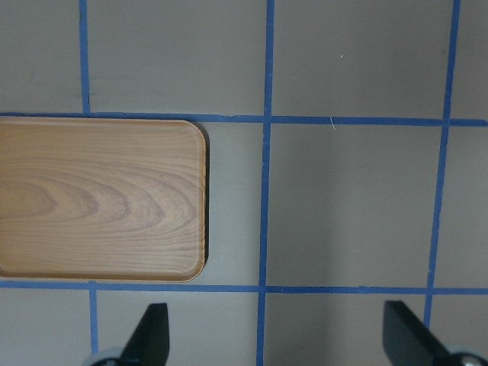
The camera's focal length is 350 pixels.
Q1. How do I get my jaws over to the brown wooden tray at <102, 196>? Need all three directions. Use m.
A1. Left: 0.213 meters; up: 0.004 meters; forward: 0.329 meters.

